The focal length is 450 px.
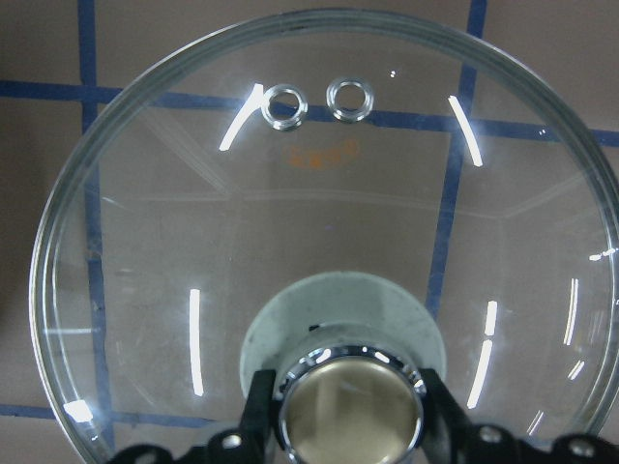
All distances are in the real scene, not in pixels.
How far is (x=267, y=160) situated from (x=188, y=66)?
106 millimetres

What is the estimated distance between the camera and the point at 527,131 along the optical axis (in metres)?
0.29

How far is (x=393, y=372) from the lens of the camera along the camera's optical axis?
4.86 inches

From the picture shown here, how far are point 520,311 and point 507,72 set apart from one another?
0.21 m

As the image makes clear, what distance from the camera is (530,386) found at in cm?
34.0

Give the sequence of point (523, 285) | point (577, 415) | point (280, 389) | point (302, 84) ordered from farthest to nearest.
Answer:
point (523, 285) → point (302, 84) → point (577, 415) → point (280, 389)

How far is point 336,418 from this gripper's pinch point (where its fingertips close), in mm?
37

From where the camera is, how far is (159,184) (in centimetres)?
28.2

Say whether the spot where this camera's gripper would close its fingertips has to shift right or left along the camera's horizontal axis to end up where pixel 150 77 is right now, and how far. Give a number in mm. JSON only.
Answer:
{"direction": "left", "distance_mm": 77}

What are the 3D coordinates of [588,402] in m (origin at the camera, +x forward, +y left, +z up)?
(0.193, -0.119, -0.075)

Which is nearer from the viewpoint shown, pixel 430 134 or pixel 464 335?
pixel 430 134

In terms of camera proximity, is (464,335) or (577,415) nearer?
(577,415)

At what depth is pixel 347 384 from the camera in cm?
12.3

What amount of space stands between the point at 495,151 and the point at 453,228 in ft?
0.19

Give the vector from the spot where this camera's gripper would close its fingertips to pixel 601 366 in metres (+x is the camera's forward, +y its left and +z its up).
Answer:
(0.032, -0.112, 0.001)

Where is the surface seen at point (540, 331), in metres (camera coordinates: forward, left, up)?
(0.327, -0.165, -0.075)

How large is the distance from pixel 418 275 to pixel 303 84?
0.486 feet

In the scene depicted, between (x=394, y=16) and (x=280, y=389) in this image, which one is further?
(x=394, y=16)

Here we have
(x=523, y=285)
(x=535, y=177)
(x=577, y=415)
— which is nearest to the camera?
(x=577, y=415)

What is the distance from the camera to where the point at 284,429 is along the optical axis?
4.93 inches

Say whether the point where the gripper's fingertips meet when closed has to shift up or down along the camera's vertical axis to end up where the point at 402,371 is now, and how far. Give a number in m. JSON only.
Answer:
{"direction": "up", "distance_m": 0.020}

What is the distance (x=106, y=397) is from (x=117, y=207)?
0.494 feet

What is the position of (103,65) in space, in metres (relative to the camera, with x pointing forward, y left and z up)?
(0.274, 0.130, 0.101)

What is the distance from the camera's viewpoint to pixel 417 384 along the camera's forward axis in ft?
0.41

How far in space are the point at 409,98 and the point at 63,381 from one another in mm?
240

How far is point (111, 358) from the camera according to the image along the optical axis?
1.058ft

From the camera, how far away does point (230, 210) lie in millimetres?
292
